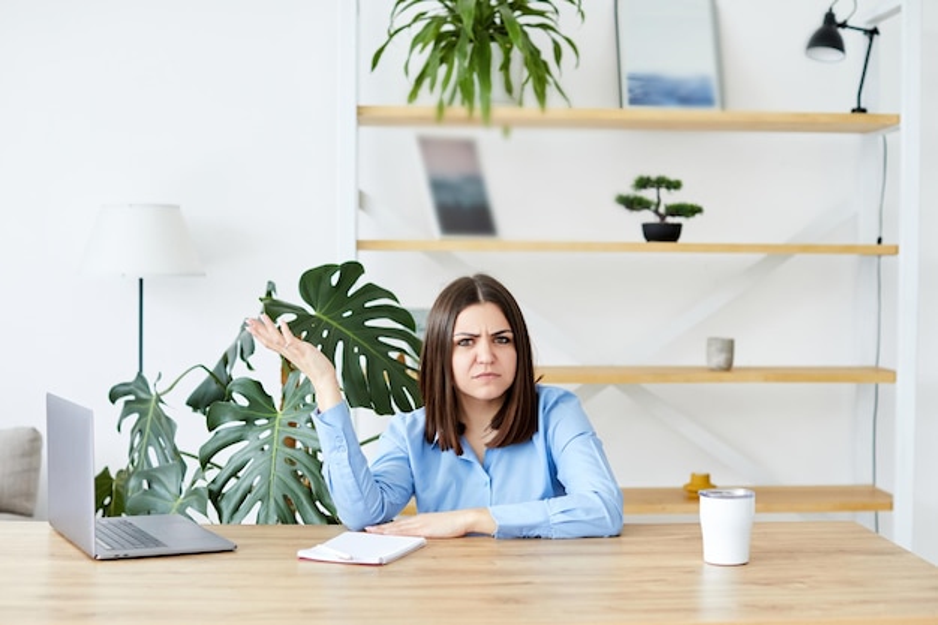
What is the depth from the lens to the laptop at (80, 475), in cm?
187.3
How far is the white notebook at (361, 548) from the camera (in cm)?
183.7
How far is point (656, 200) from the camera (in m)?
3.698
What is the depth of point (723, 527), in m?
1.771
